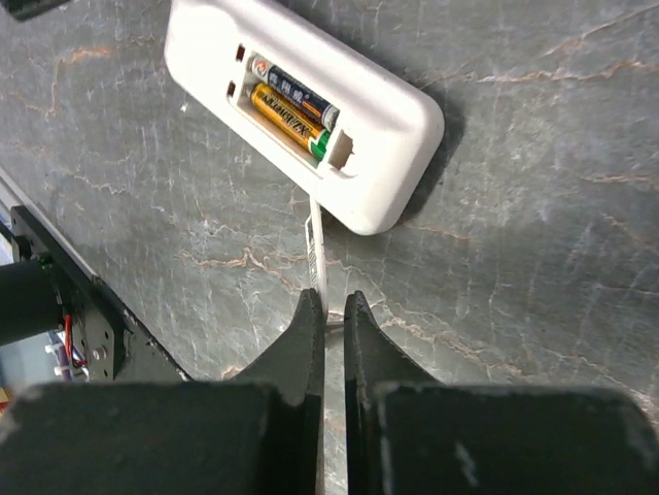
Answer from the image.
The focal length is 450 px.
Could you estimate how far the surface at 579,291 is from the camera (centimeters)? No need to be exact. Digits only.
12
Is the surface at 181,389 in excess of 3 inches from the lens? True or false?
False
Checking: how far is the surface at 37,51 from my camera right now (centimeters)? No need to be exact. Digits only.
33
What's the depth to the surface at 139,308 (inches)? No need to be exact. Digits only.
12
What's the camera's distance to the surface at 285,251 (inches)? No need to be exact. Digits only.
8
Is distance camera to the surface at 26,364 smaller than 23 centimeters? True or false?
False
